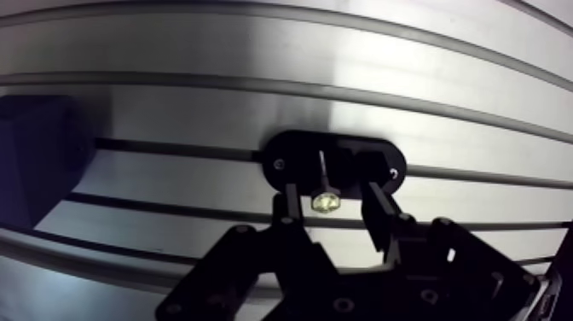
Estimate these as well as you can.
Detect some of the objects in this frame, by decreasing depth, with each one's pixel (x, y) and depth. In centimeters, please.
1. black oval mount: [298, 157], 21.7 cm
2. dark blue box: [47, 148], 18.6 cm

